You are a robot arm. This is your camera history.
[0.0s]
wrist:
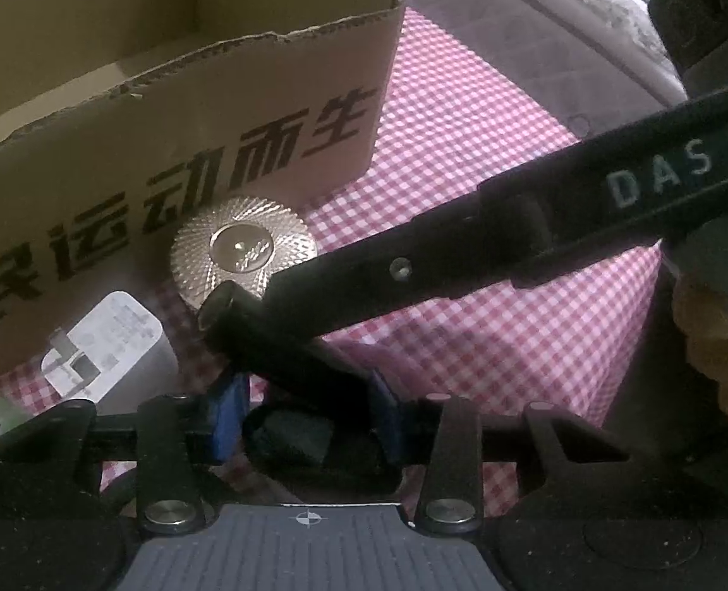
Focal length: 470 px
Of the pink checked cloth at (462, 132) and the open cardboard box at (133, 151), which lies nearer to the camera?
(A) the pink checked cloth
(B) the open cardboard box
B
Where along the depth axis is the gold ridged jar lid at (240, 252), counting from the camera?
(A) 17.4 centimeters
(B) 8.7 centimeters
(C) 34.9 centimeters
A
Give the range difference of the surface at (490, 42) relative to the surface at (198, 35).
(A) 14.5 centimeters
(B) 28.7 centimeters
B
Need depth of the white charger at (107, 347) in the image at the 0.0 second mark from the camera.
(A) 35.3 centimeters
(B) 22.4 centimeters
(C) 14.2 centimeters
C
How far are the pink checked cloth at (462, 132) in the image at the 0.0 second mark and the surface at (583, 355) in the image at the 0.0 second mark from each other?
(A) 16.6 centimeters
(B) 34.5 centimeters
A
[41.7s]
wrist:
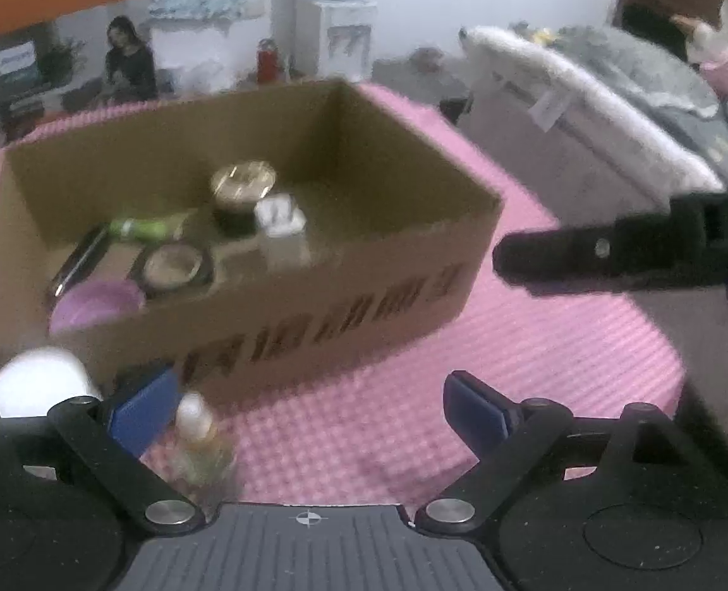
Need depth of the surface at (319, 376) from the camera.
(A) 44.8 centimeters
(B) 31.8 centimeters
B
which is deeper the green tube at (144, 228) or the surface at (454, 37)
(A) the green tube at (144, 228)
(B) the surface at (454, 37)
B
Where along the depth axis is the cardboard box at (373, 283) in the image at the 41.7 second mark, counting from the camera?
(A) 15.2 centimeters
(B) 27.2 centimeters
B
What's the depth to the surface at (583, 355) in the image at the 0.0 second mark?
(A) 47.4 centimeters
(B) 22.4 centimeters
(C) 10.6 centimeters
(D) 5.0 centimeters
B
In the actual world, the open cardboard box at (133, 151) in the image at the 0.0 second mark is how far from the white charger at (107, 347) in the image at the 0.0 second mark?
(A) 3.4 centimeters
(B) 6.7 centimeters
B
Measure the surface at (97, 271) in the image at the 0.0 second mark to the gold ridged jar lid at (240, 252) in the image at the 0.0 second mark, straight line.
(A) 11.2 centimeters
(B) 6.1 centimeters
B
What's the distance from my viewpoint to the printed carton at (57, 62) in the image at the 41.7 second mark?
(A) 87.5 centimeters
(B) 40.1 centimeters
A
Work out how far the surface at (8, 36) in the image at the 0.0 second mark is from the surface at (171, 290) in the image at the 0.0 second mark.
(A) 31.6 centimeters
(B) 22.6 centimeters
B
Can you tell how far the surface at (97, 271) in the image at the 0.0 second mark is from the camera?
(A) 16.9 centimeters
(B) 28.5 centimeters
A
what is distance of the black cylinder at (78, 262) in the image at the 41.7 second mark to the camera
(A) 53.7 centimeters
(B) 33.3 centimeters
B
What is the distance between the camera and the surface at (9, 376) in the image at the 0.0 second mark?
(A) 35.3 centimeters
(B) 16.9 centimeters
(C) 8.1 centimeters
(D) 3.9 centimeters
B
